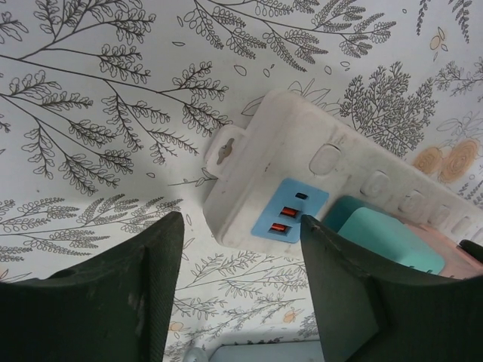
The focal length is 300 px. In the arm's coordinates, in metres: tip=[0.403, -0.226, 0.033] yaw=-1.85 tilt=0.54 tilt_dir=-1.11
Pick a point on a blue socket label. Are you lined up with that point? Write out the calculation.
Blue socket label: at (290, 211)
Where the gripper would land: (241, 218)
Error right in the image ≈ 0.022 m
Error up in the image ≈ 0.004 m
Image right, in the arm's axes = (cos(yaw), sin(yaw)) = (cos(-1.85), sin(-1.85)) = (-0.276, -0.961)
Image up, in the arm's axes = (-sin(yaw), cos(yaw)) = (0.961, -0.276)
Move = error right * image right + error up * image up = 0.022 * (-0.276, -0.961) + 0.004 * (0.961, -0.276) = (-0.002, -0.022) m
New position = tip + move = (0.403, -0.226) + (-0.002, -0.022) = (0.401, -0.248) m
Length of the move = sqrt((-0.002)^2 + (-0.022)^2) = 0.022 m
Lined up (within 0.02 m)? 0.022 >= 0.02, so no
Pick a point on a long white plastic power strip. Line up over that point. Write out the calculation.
Long white plastic power strip: at (272, 151)
Where the gripper would land: (241, 218)
Error right in the image ≈ 0.010 m
Error up in the image ≈ 0.039 m
Image right, in the arm's axes = (cos(yaw), sin(yaw)) = (cos(-1.85), sin(-1.85)) = (-0.276, -0.961)
Image up, in the arm's axes = (-sin(yaw), cos(yaw)) = (0.961, -0.276)
Move = error right * image right + error up * image up = 0.010 * (-0.276, -0.961) + 0.039 * (0.961, -0.276) = (0.035, -0.020) m
New position = tip + move = (0.403, -0.226) + (0.035, -0.020) = (0.438, -0.246) m
Length of the move = sqrt(0.035^2 + (-0.020)^2) = 0.040 m
Already lined up (within 0.02 m)? 0.040 >= 0.02, so no
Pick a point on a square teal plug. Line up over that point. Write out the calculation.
Square teal plug: at (381, 235)
Where the gripper would land: (241, 218)
Error right in the image ≈ 0.051 m
Error up in the image ≈ 0.002 m
Image right, in the arm's axes = (cos(yaw), sin(yaw)) = (cos(-1.85), sin(-1.85)) = (-0.276, -0.961)
Image up, in the arm's axes = (-sin(yaw), cos(yaw)) = (0.961, -0.276)
Move = error right * image right + error up * image up = 0.051 * (-0.276, -0.961) + 0.002 * (0.961, -0.276) = (-0.012, -0.050) m
New position = tip + move = (0.403, -0.226) + (-0.012, -0.050) = (0.391, -0.276) m
Length of the move = sqrt((-0.012)^2 + (-0.050)^2) = 0.051 m
Already lined up (within 0.02 m)? 0.051 >= 0.02, so no
